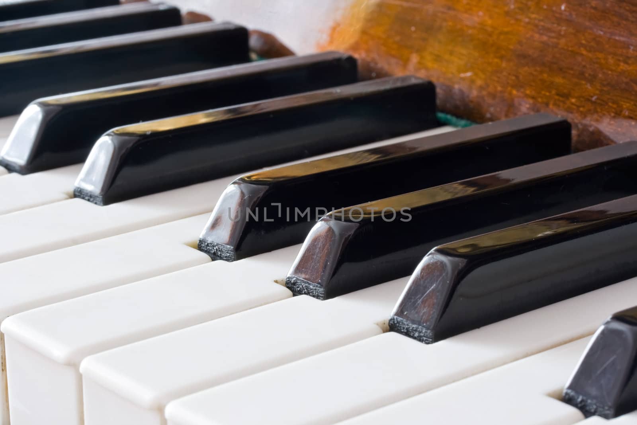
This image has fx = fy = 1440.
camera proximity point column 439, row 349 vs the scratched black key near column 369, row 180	point column 439, row 349
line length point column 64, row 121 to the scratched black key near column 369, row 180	6.4 centimeters
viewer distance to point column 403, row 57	29.1 centimeters
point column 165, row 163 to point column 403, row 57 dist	6.2 centimeters
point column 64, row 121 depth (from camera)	26.9 centimeters
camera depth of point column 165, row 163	25.4 centimeters
